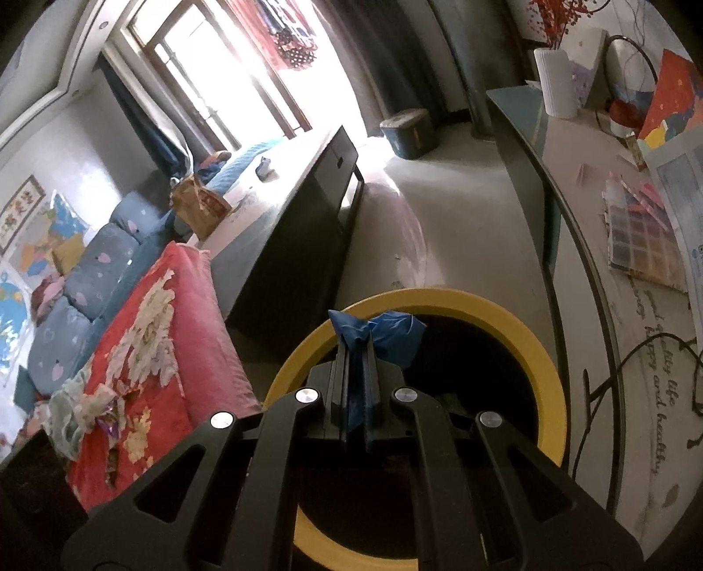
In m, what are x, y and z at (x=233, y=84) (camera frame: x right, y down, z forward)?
(-1.072, -1.769, 1.813)

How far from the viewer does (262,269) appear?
26.32 inches

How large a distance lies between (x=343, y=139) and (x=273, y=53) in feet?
5.18

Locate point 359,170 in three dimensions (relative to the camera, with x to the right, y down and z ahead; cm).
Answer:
(5.0, -70.3, 164.8)

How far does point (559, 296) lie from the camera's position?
0.46 metres

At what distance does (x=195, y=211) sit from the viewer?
0.93 meters

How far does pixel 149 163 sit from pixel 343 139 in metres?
2.71

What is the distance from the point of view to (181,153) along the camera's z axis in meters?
2.02

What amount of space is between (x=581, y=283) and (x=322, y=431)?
1.443ft

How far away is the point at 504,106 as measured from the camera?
2.014 feet

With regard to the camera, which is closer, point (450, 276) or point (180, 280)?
point (180, 280)

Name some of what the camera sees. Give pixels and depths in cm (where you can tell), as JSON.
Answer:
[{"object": "crumpled blue glove", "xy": [385, 334], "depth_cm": 13.4}, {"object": "dark bench", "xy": [298, 228], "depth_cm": 84.3}, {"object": "grey box", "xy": [406, 127], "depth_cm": 133.9}, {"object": "glass-topped desk", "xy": [592, 211]}]

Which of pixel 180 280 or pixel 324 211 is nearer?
pixel 180 280

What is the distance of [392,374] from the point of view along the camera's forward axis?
0.299 ft

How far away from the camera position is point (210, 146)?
228.1 cm

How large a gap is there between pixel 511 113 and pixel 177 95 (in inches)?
112.78

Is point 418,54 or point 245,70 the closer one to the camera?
point 418,54

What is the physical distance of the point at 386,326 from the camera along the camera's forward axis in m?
0.14
